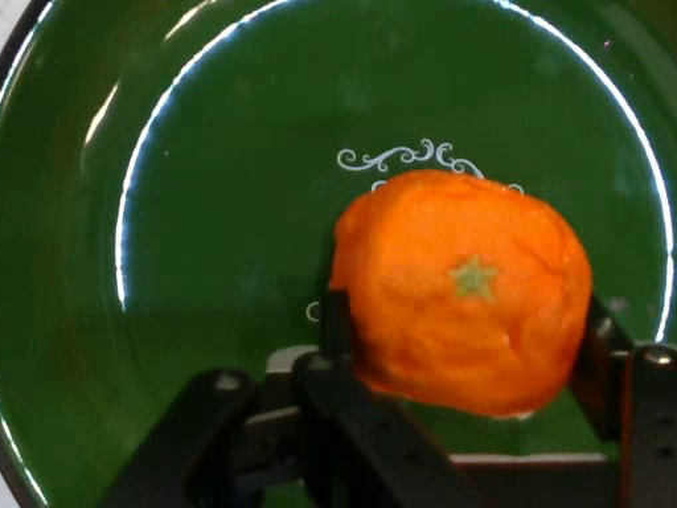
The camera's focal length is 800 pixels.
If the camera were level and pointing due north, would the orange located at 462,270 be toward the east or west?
East
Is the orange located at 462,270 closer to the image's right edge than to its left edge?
Yes
